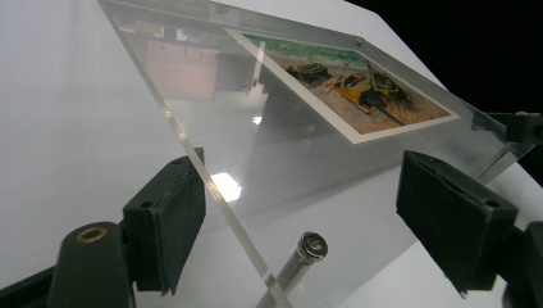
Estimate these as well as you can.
Work out how far the surface at (x=59, y=37) is from the camera's viewpoint.
16.2 centimetres

How far is the surface at (x=136, y=254) to the surface at (x=40, y=149)?
9.8 centimetres

What distance is the surface at (x=392, y=220) from the camera at?
20.1 centimetres

Farther one, the surface at (x=40, y=149) or the surface at (x=136, y=254)?
The surface at (x=40, y=149)

Compute the depth of the surface at (x=462, y=198) in camera coordinates.
7.0 centimetres

does the camera sit more than 20 centimetres from the surface at (x=48, y=98)
Return a boolean.
False

